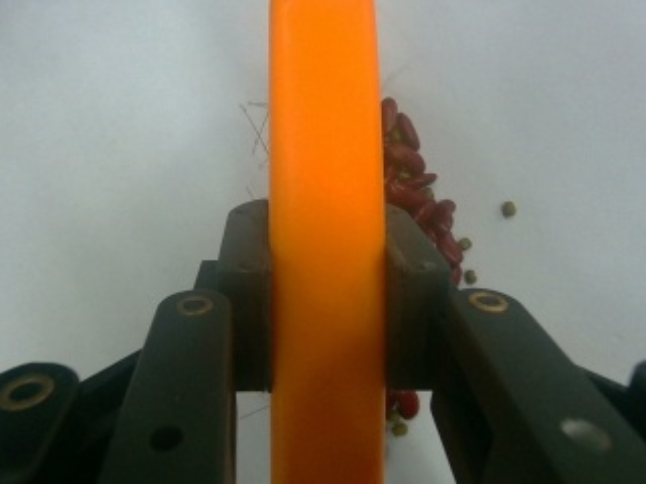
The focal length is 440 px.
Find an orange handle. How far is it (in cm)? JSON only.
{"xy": [326, 115], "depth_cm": 7.9}
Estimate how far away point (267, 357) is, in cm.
7.9
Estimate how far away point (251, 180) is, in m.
0.175
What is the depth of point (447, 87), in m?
0.169
